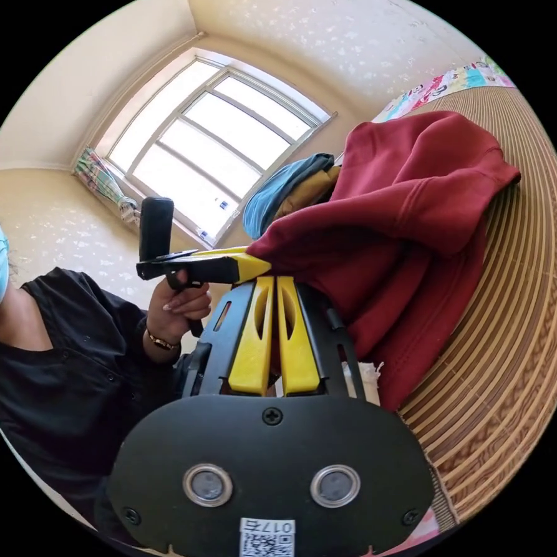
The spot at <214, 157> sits 82 inches from the camera.
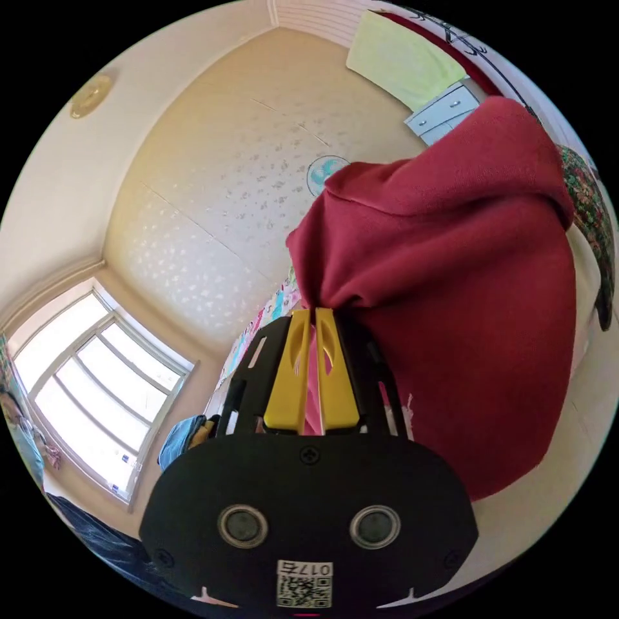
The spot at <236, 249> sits 89 inches from the camera.
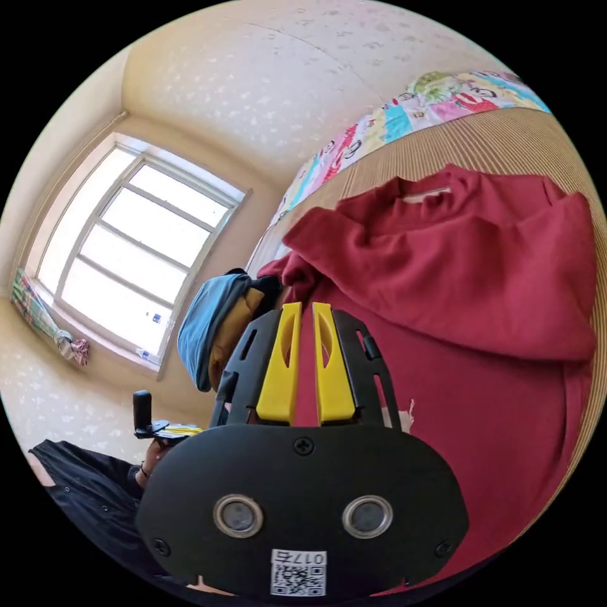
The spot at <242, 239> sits 83 inches from the camera.
